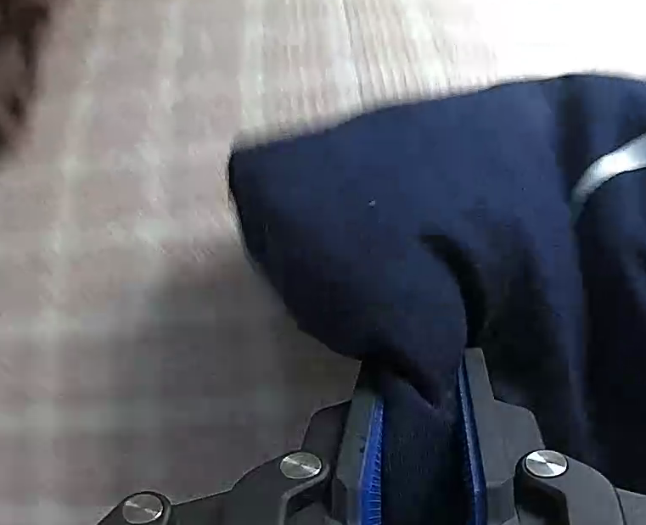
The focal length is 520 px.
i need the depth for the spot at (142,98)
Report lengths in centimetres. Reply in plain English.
It's about 28.9 centimetres away.
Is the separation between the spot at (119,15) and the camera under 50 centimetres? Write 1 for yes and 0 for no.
1
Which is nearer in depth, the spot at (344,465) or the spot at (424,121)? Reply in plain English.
Pretty sure it's the spot at (344,465).
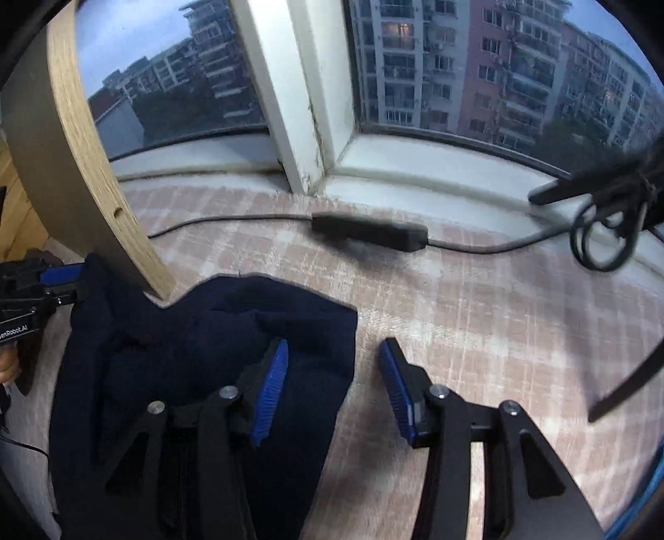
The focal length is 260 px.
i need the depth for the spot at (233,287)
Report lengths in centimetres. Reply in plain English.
It's about 13.8 centimetres away.
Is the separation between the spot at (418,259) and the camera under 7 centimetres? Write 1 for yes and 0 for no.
0
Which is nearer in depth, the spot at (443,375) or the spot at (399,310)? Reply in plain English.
Pretty sure it's the spot at (443,375).
